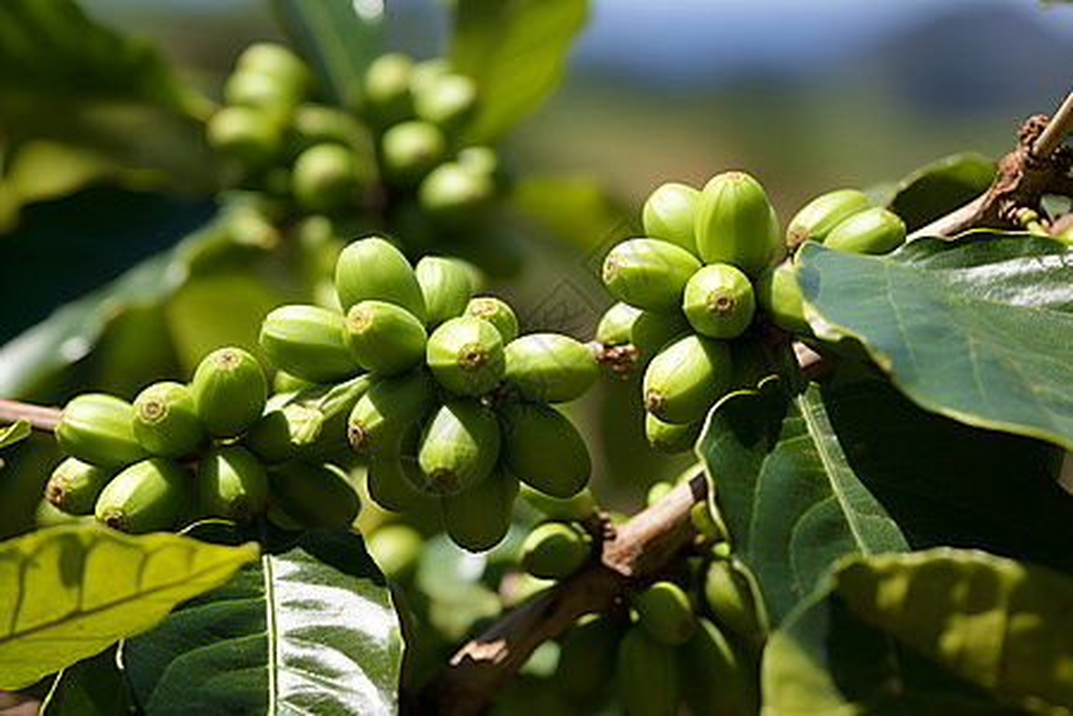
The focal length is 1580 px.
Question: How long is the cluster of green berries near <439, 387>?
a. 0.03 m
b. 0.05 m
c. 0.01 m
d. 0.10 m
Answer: b. 0.05 m

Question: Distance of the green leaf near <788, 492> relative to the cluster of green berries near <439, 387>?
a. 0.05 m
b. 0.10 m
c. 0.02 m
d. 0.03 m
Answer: a. 0.05 m

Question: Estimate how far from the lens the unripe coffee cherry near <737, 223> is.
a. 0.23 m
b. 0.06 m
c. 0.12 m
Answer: a. 0.23 m

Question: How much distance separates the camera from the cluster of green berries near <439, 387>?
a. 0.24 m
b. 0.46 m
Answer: a. 0.24 m

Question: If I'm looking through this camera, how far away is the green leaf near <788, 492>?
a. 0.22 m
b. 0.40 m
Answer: a. 0.22 m

